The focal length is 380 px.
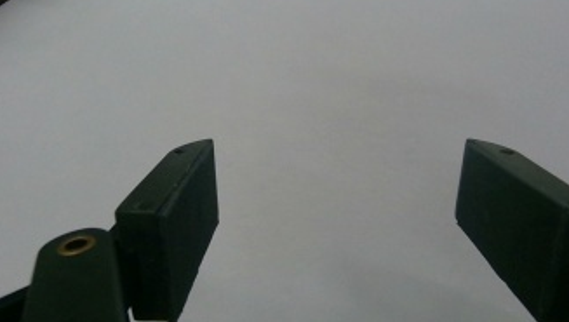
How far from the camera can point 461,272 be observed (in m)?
0.150

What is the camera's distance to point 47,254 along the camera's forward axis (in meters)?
0.066

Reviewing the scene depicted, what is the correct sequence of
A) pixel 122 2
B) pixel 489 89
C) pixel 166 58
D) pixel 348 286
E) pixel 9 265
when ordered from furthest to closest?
pixel 122 2, pixel 166 58, pixel 9 265, pixel 489 89, pixel 348 286

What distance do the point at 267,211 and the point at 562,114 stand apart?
14.8 cm

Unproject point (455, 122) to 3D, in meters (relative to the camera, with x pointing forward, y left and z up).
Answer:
(0.182, -0.085, 0.019)

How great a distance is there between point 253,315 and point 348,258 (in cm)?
4.7

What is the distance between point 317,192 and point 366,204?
24 mm

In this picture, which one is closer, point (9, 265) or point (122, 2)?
point (9, 265)

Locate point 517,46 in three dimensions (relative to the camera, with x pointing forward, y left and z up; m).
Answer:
(0.195, -0.126, 0.062)

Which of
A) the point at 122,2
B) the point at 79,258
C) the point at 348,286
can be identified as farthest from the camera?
the point at 122,2

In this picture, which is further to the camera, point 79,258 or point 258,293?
point 258,293

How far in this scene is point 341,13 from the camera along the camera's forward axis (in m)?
0.239

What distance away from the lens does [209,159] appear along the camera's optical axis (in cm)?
9.7

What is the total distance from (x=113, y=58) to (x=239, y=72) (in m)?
0.104

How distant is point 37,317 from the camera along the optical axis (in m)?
0.053

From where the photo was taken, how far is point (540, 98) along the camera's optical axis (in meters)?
0.178

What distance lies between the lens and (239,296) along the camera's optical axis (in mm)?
168

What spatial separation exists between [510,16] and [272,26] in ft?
0.471

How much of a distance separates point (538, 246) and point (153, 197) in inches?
2.94

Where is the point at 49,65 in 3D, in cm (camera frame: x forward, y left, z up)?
(29.0, 17.7, 7.3)

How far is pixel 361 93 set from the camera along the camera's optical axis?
0.205 m

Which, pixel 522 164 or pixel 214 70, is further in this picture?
pixel 214 70

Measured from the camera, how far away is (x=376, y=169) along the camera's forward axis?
0.593 feet
